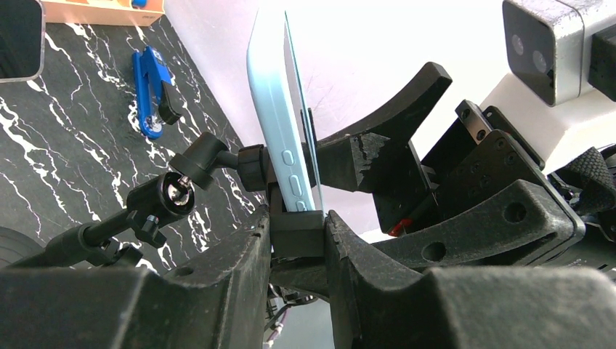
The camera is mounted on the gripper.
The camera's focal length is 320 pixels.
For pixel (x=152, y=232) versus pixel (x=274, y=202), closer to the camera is pixel (x=274, y=202).
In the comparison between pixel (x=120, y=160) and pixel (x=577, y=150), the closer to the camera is pixel (x=577, y=150).
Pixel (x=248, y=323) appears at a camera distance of 8 cm.
